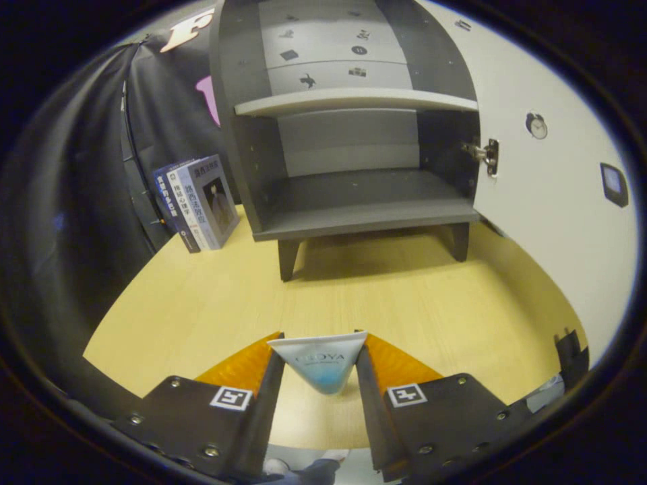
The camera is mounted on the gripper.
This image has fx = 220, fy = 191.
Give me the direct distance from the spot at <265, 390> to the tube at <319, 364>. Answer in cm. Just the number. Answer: 4.5
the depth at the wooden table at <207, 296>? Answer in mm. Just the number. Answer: 386
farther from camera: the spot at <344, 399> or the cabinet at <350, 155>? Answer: cabinet at <350, 155>
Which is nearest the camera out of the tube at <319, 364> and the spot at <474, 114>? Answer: tube at <319, 364>
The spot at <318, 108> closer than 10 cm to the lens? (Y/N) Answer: N
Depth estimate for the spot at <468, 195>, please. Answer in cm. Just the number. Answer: 32.4
